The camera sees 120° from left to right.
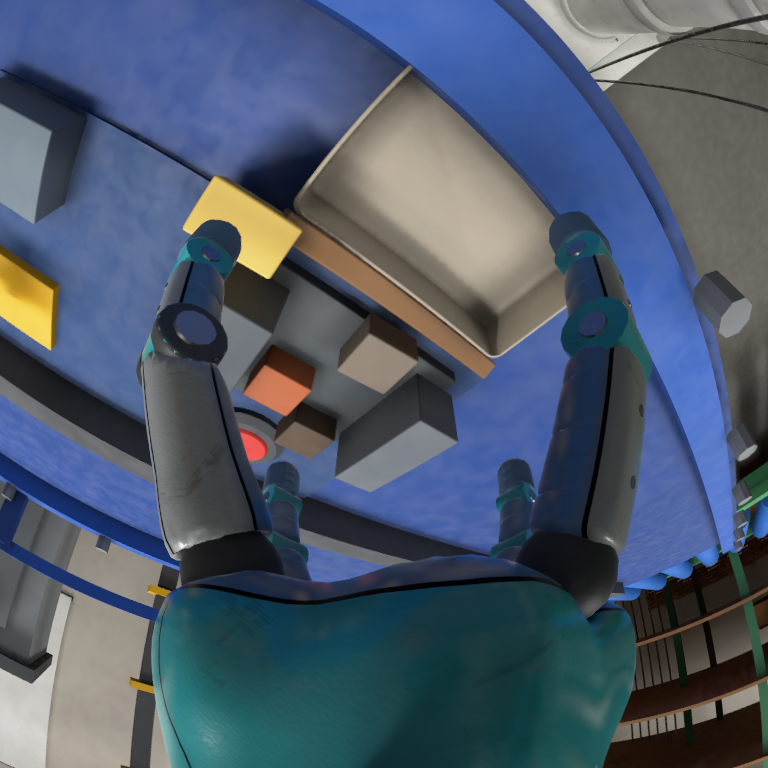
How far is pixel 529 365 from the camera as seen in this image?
367 mm

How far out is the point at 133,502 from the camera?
68.0 centimetres

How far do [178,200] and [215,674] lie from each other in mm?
311

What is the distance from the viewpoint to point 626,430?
4.6 centimetres

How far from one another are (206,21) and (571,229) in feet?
0.90

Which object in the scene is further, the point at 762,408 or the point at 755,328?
the point at 762,408

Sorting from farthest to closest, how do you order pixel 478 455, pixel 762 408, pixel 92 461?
pixel 762 408 > pixel 92 461 > pixel 478 455

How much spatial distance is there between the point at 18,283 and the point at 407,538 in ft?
2.45

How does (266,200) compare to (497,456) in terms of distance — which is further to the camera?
(497,456)

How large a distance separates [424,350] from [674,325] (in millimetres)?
237

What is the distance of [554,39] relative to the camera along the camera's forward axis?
5.94 inches

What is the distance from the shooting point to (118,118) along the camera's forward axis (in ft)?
0.60

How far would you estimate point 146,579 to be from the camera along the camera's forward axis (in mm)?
2900

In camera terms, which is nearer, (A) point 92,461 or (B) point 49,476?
(A) point 92,461

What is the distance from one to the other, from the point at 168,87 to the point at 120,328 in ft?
0.83

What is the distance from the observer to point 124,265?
27.4 centimetres

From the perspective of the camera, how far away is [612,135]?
7.69 inches

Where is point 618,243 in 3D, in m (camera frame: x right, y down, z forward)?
(0.161, -0.096, 0.203)

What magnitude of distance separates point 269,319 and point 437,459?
0.33m

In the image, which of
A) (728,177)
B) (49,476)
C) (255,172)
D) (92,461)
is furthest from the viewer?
(728,177)

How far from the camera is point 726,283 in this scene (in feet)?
0.63

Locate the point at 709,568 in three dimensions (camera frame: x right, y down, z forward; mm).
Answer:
(4027, 2283, 2857)

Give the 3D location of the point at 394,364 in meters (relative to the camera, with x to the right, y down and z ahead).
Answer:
(0.009, -0.016, 0.302)
